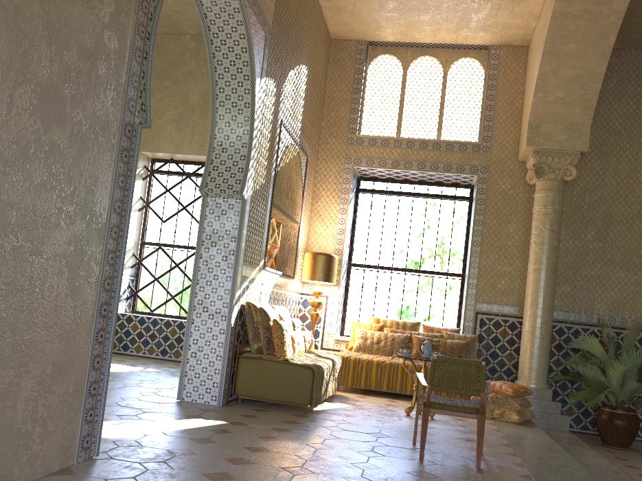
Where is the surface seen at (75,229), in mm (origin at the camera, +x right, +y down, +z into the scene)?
(-1992, -87, 4954)

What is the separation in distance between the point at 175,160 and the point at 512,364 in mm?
9493

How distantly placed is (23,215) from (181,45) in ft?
39.3

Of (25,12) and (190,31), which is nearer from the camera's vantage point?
(25,12)

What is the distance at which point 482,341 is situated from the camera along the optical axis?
13.1m

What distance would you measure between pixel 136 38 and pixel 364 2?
8154mm

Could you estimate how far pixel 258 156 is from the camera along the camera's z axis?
9.71 meters

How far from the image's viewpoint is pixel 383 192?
14924 mm

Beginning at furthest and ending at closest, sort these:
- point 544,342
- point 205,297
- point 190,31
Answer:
point 190,31 > point 544,342 > point 205,297

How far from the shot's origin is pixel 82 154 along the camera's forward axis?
499 centimetres

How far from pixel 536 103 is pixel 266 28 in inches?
230

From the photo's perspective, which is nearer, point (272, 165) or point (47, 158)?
point (47, 158)

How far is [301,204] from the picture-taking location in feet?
42.7

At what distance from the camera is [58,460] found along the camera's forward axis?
4.94 m

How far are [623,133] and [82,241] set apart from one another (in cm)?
1203

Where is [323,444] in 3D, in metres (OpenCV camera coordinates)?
(0.03, 2.42, 7.06)

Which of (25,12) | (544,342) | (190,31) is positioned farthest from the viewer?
(190,31)

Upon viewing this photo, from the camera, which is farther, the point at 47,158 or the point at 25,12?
the point at 47,158

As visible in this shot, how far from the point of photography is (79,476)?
488 centimetres

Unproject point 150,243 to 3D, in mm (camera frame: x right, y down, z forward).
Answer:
(-4319, 92, 15406)

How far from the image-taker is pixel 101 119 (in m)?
5.23

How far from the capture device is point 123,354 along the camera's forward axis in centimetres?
1449

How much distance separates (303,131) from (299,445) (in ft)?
24.3
